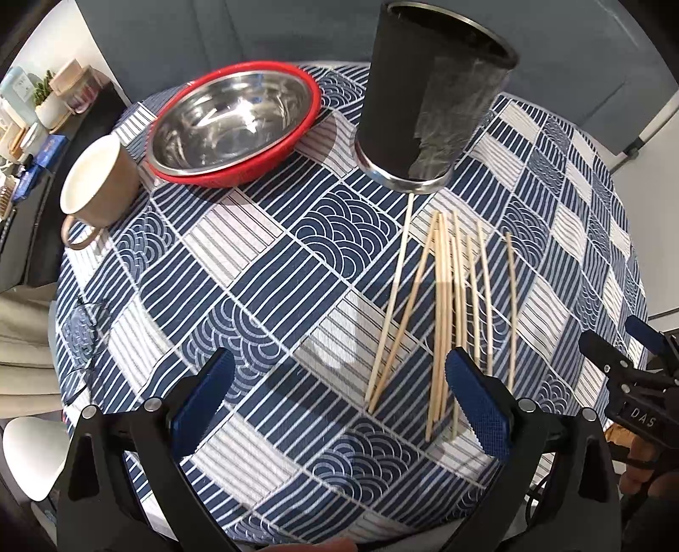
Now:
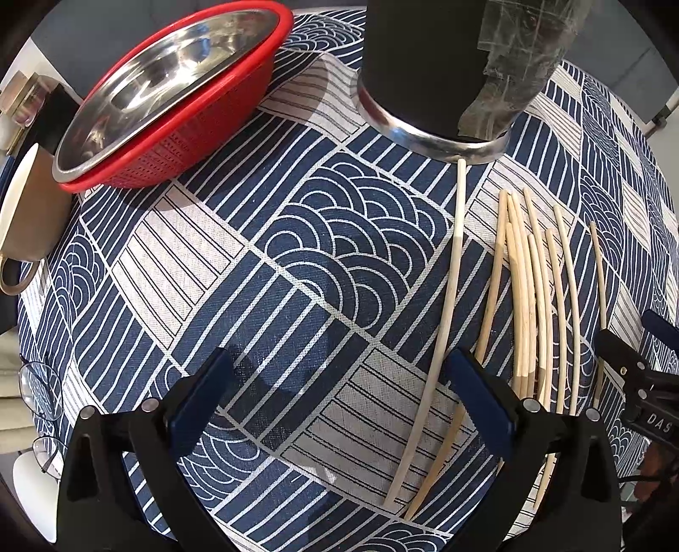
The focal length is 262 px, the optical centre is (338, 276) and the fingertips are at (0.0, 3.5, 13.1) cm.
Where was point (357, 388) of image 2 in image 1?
[341, 312]
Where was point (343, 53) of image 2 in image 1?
[348, 110]
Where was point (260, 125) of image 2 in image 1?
[292, 160]
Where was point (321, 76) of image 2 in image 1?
[332, 130]
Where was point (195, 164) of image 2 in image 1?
[251, 180]
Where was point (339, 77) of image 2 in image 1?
[343, 131]
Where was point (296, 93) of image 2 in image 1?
[315, 140]
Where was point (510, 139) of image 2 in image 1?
[451, 177]
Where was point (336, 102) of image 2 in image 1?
[340, 150]
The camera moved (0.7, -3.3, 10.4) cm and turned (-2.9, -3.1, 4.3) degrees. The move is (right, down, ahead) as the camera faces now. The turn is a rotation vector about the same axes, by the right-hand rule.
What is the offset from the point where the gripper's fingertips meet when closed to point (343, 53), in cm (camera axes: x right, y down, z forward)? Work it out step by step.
In image 1: (348, 110)
Lens distortion: too large to triangulate
Depth by eye ≈ 15.4 cm
Right of the camera ≈ 0.5 cm
Down from the camera ≈ -18.1 cm
Offset = (right, down, depth) − fingertips = (0.5, -18.1, 15.4) − (0.0, 3.5, 13.1) = (0.5, -21.6, 2.3) cm
Between the fingers? no
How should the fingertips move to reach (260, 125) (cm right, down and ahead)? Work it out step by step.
In image 1: (292, 160)
Lens distortion: too large to triangulate
Depth by eye ≈ 13.9 cm
Right of the camera ≈ -4.9 cm
Down from the camera ≈ -9.5 cm
Offset = (right, down, depth) − fingertips = (-4.9, -9.5, 13.9) − (0.0, 3.5, 13.1) = (-4.9, -13.0, 0.8) cm
Between the fingers? no
